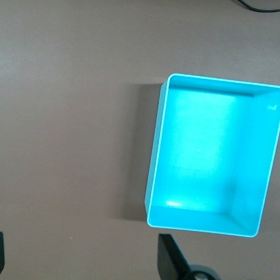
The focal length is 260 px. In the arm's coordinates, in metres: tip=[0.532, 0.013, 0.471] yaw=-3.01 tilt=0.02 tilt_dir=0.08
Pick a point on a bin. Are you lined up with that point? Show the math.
Bin: at (157, 149)
Where the gripper would land: (98, 146)
Offset right in the image: about 0.125 m
Offset up in the image: about 0.001 m
Image right, in the arm's axes = (cos(yaw), sin(yaw)) = (cos(-3.01), sin(-3.01)) = (-0.991, -0.131)
Image up, in the arm's axes = (-sin(yaw), cos(yaw)) = (0.131, -0.991)
Move = offset right * image right + offset up * image up = 0.125 * (-0.991, -0.131) + 0.001 * (0.131, -0.991) = (-0.124, -0.017) m
Goal = tip + move = (0.532, 0.013) + (-0.124, -0.017) = (0.408, -0.004) m
Distance to move = sqrt((-0.124)^2 + (-0.017)^2) = 0.125 m
Lined up (within 0.02 m)? 0.125 >= 0.02, so no
